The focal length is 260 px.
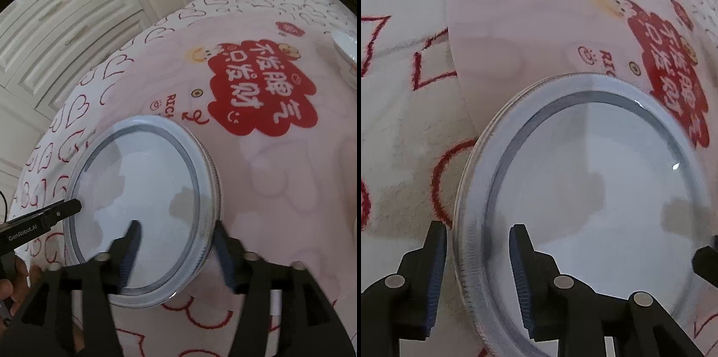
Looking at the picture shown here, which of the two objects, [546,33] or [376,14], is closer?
[376,14]

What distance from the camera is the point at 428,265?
0.083 meters

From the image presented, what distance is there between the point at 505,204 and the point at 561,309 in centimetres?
7.0

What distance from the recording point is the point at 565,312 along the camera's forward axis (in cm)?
7.3

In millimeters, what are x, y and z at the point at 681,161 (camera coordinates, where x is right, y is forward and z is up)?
(116, 197, 11)

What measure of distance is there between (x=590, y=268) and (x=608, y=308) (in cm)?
9.1

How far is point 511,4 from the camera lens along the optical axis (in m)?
0.200

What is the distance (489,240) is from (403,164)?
0.209 ft

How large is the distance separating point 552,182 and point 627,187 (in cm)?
6.2

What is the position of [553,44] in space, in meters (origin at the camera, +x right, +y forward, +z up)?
(0.016, 0.206, 0.110)

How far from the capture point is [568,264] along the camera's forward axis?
16.0 cm

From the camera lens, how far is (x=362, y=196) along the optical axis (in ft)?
0.400

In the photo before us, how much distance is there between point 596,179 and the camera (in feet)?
0.570

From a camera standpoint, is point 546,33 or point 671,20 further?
point 671,20

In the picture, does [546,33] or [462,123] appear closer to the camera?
[462,123]

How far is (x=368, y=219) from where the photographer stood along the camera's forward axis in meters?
0.121

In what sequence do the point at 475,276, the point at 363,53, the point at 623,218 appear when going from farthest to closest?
1. the point at 623,218
2. the point at 363,53
3. the point at 475,276

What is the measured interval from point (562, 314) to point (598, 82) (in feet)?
0.433

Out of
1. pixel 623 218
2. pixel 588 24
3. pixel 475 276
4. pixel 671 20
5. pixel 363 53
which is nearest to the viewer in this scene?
pixel 475 276

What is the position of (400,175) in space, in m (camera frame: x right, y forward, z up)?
(-0.074, 0.134, 0.001)

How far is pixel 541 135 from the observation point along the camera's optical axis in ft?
0.486

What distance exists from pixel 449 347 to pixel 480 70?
6.84 inches

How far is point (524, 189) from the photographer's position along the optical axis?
0.145 metres
